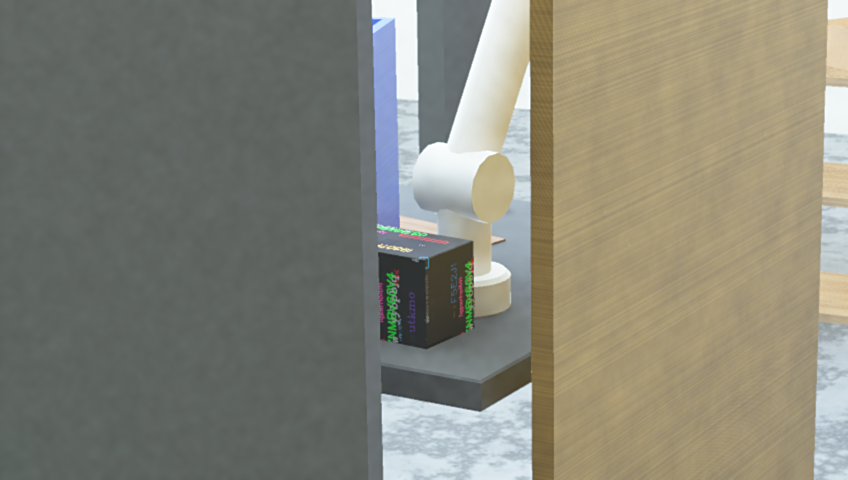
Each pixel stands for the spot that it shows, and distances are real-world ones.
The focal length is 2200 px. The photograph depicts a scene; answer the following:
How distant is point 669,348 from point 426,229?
39.4 cm

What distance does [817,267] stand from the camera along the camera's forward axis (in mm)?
2171

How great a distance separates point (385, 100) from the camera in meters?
2.096

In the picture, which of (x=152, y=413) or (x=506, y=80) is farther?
(x=506, y=80)

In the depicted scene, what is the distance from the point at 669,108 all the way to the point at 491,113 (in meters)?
0.165

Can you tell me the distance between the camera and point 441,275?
1841 mm

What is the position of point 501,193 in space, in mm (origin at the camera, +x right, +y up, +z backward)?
(67, 40, -1912)

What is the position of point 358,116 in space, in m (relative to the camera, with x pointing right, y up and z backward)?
(-0.046, 0.086, -1.539)

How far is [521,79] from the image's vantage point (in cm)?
192.7

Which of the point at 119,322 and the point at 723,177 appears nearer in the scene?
the point at 119,322

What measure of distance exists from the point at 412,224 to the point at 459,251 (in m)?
0.373

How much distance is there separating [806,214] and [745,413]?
21.2cm

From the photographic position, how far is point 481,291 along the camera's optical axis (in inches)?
75.15

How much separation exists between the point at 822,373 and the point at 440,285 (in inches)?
80.47

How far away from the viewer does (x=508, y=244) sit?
2.158 metres

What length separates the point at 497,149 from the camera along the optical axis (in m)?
1.914

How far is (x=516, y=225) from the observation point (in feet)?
7.309

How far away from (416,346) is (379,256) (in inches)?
3.22

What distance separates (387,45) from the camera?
2.095 m

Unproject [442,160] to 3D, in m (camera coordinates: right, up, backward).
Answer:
(0.016, 0.069, -1.906)
